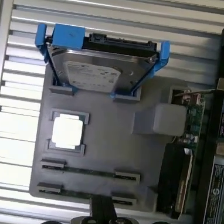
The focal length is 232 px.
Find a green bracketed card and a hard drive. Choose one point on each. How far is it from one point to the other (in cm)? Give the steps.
Green bracketed card: pixel (177, 177), depth: about 28.4 cm
Hard drive: pixel (98, 72), depth: about 25.1 cm
Difference in the image plane: about 15.7 cm
Depth difference = 28.4 - 25.1 = 3.3 cm
Total distance = sqrt(difference in the image plane^2 + depth difference^2) = sqrt(15.7^2 + 3.3^2) = 16.0 cm
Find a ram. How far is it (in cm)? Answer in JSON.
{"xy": [90, 173], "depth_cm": 35.0}
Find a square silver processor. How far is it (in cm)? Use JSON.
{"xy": [67, 131], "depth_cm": 33.8}
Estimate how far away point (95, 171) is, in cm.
35.0
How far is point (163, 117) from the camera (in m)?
0.213
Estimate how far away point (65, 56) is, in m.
0.217
